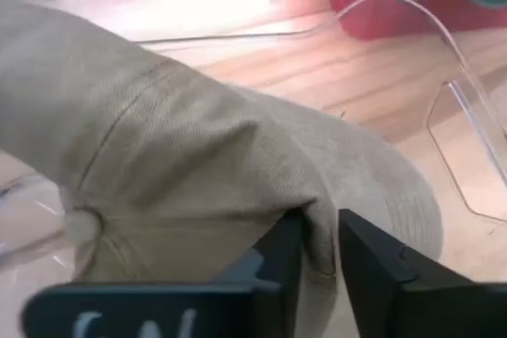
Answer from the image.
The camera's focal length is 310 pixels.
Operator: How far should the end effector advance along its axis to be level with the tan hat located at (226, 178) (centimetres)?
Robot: 0.6 cm.
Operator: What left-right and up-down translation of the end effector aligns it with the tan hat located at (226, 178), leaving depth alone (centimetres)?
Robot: 3.4 cm to the left, then 1.5 cm up.
